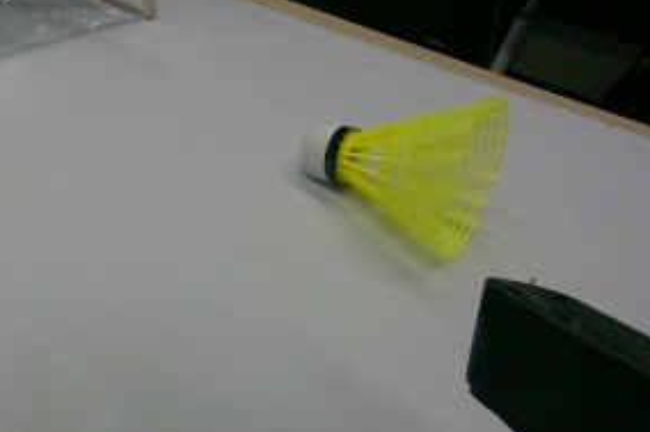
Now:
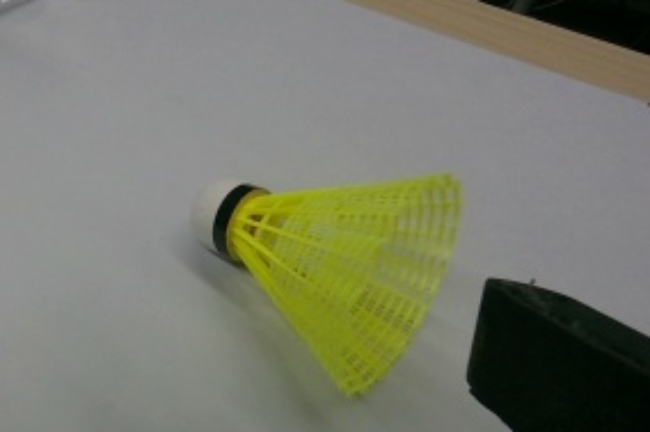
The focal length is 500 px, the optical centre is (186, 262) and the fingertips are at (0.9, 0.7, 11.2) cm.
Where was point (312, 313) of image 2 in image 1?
[408, 206]
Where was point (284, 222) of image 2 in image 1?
[378, 150]
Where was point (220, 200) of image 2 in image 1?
[328, 138]
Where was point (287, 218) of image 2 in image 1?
[380, 146]
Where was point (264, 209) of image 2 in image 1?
[362, 143]
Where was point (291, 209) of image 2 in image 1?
[382, 140]
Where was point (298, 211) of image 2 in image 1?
[388, 140]
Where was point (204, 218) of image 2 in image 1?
[317, 151]
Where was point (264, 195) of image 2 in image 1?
[358, 133]
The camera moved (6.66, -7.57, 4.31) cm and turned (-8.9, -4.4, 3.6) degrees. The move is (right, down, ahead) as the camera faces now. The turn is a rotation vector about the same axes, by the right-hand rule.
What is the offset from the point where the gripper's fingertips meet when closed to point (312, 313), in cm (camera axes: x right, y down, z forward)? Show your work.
Match in image 1: (408, 206)
Lens distortion: small
With the camera's turn undone = (408, 206) rotated by (8.9, 4.4, -3.6) degrees = (457, 105)
Parallax in y = 105 - 313 = -208 px
Pixels from centre = 105 - 262 = -157 px
Depth = (focal length * move down - pixels from centre * move ahead) / parallax = (500 * (-7.57) - (-157) * 4.31) / (-208) = (-3785 - (-676.67)) / (-208) = -3108.33 / (-208) = 14.9 cm
Right of the camera = (x - centre x) * depth / focal length = (312 - 186) * 14.9 / 500 = 3.8 cm
Down from the camera = (y - centre y) * depth / focal length = (313 - 262) * 14.9 / 500 = 1.5 cm
Offset = (right, down, depth) - fingertips = (3.8, 1.5, 14.9) - (0.9, 0.7, 11.2) = (2.9, 0.8, 3.7) cm
Would closing now pinch that exact spot? no
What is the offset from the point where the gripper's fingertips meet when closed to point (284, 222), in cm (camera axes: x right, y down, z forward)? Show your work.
Match in image 1: (378, 150)
Lens distortion: small
With the camera's turn undone = (378, 150) rotated by (8.9, 4.4, -3.6) degrees = (424, 45)
Parallax in y = 45 - 222 = -177 px
Pixels from centre = 45 - 262 = -217 px
Depth = (focal length * move down - pixels from centre * move ahead) / parallax = (500 * (-7.57) - (-217) * 4.31) / (-177) = (-3785 - (-935.27)) / (-177) = -2849.73 / (-177) = 16.1 cm
Right of the camera = (x - centre x) * depth / focal length = (284 - 186) * 16.1 / 500 = 3.2 cm
Down from the camera = (y - centre y) * depth / focal length = (222 - 262) * 16.1 / 500 = -1.3 cm
Offset = (right, down, depth) - fingertips = (3.2, -1.3, 16.1) - (0.9, 0.7, 11.2) = (2.3, -2.0, 4.9) cm
Would closing now pinch that exact spot? no
